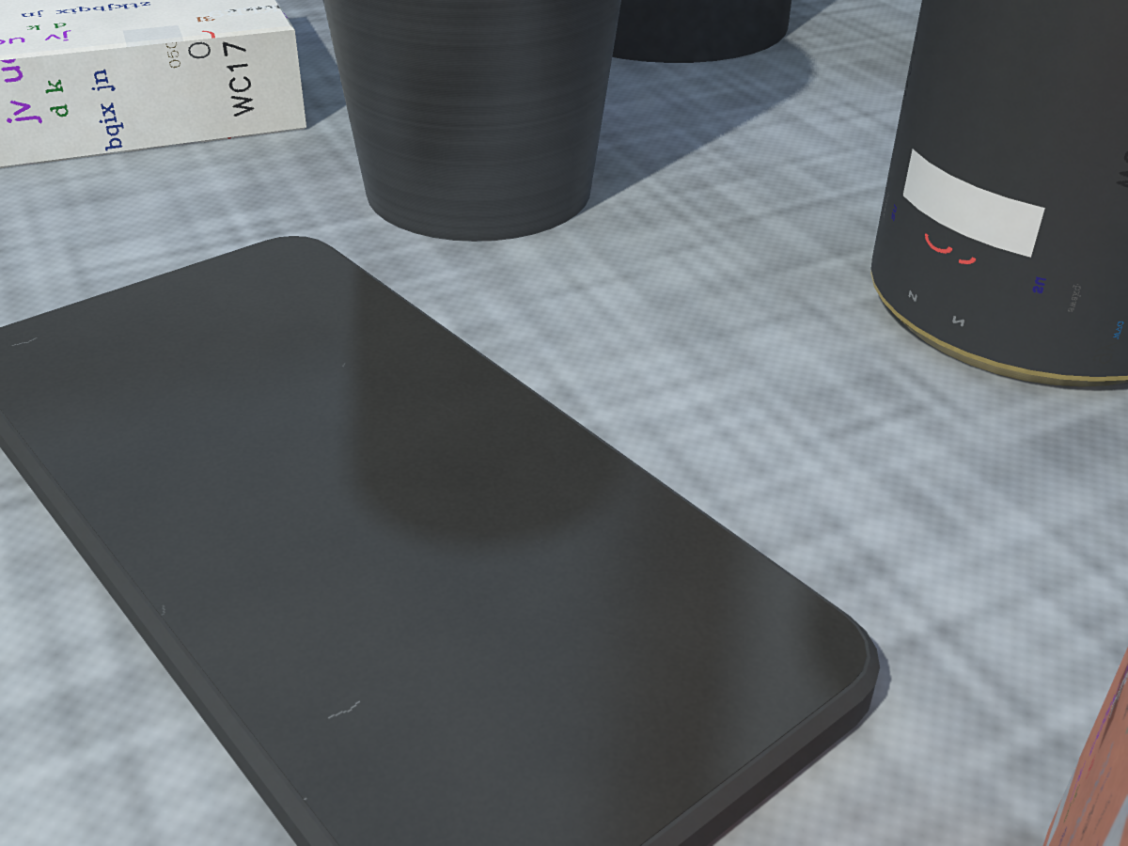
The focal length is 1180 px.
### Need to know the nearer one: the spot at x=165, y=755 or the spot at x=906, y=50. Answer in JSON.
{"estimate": "spot at x=165, y=755"}

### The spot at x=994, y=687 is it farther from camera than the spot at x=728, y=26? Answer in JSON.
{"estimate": false}

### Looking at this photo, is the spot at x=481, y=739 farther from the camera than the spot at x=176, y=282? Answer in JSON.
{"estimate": false}

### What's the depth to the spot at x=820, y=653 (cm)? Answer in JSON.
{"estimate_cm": 15.5}

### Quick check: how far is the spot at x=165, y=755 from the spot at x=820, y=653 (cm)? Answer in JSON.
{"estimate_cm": 8.5}

